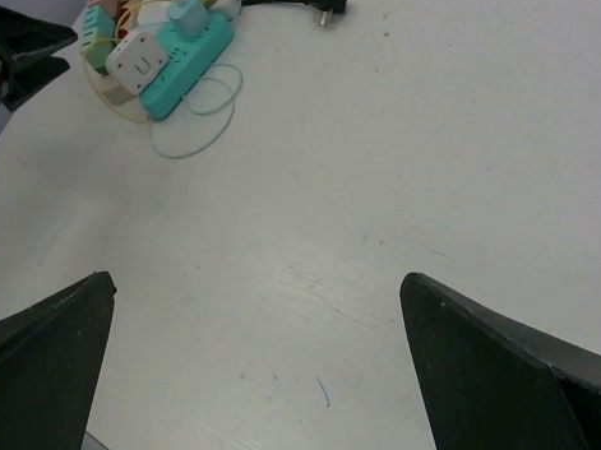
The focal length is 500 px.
### With col = 1 - int(2 * x / width), which index would the white plug seen at (137, 61) get, column 1 or column 0? Format: JSON
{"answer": "column 1"}

### Should the operator aim the camera further right or left to push the white plug seen at (137, 61) out of the frame sooner? Format: JSON
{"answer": "right"}

